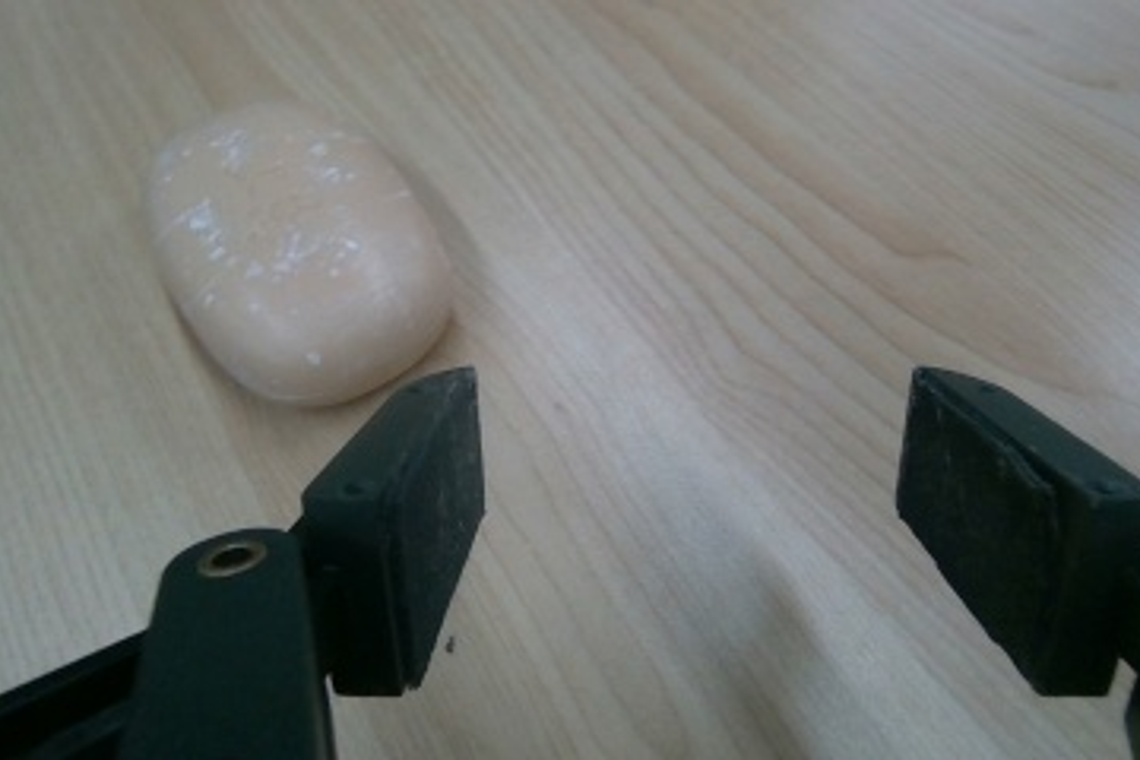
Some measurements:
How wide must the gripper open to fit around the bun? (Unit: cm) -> 5.7 centimeters.
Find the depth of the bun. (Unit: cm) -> 14.6 centimeters.
